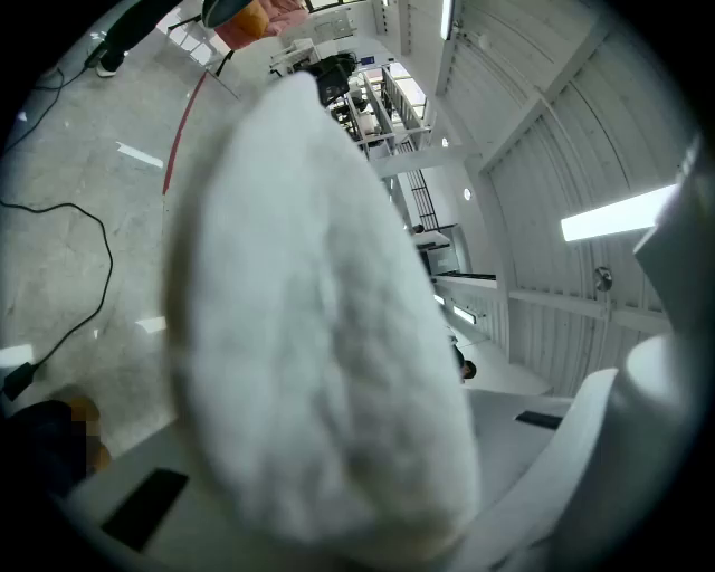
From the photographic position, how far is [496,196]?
1.823 metres

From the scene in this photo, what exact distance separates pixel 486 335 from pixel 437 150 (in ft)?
11.676

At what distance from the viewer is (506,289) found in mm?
1892

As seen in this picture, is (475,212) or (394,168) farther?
(475,212)

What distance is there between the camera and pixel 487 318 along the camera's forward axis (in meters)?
2.851

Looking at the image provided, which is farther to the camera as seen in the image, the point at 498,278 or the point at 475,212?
the point at 475,212

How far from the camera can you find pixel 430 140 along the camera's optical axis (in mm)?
5757

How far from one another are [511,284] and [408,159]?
2.291 m

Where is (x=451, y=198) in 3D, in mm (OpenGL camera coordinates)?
(4186, 3723, -6339)

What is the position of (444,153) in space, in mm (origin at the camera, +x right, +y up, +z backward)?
(1279, 1890, -1930)

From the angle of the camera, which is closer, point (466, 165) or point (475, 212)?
point (466, 165)

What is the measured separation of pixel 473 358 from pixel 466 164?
3.196m

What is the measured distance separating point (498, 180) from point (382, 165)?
1642 mm

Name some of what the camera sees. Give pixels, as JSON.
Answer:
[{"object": "cushion", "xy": [325, 334]}]

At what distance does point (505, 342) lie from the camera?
2248 mm

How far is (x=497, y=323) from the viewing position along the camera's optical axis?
8.181 ft

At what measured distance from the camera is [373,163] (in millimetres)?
2084

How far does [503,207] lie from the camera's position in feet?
5.818
